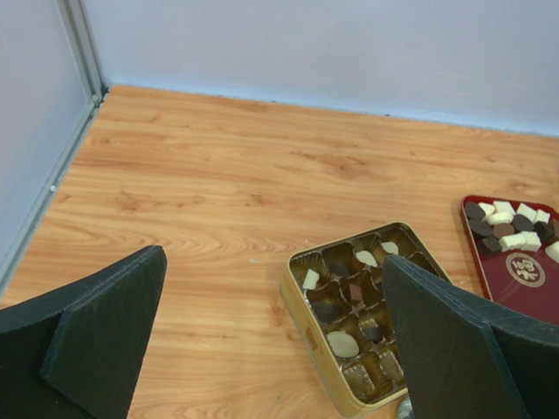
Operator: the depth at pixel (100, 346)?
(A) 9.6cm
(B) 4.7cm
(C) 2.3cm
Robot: (A) 9.6cm
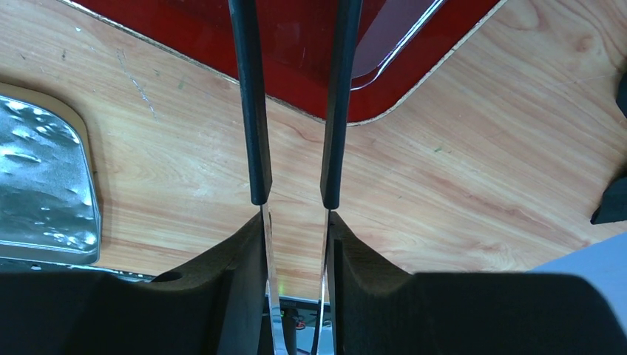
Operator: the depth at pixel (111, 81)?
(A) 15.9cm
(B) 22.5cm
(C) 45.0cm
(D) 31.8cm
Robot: (A) 15.9cm
